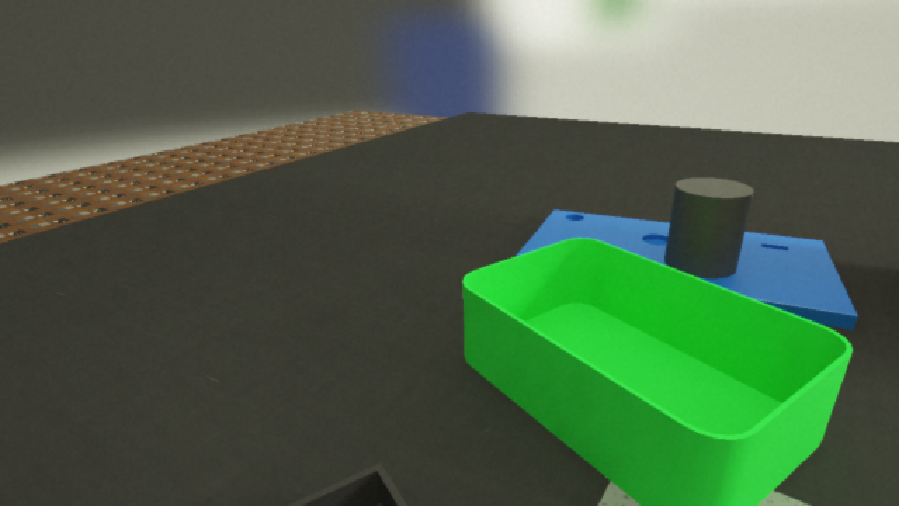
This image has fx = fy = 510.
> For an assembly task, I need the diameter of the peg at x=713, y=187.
1.6 in.
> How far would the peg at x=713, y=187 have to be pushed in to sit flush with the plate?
1.9 in.
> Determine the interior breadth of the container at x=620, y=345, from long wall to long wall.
3.3 in.
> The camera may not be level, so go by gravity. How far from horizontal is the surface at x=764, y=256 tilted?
1 degree.
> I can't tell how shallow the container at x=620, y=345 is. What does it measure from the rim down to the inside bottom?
1.5 in.
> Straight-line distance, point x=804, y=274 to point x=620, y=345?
5.4 in.
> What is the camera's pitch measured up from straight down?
66 degrees.
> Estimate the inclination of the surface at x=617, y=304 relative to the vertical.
0 degrees.
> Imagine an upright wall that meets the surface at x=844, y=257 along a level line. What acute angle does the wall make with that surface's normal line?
0 degrees.
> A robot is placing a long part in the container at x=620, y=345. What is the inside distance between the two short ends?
5.0 in.
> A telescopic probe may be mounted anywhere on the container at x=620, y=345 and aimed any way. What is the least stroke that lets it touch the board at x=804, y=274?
1.1 in.
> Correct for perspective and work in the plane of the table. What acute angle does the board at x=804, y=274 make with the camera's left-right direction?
25 degrees.
